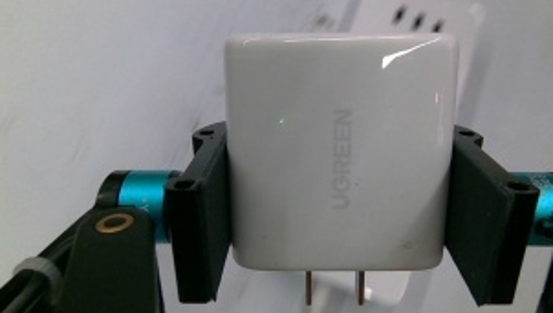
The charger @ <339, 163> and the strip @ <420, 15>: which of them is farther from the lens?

The strip

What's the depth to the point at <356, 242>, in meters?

0.092m

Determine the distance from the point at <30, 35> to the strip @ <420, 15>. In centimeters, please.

27.7cm

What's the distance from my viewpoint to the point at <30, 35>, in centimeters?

29.0cm

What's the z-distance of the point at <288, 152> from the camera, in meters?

0.088m

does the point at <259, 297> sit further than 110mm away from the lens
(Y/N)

Y

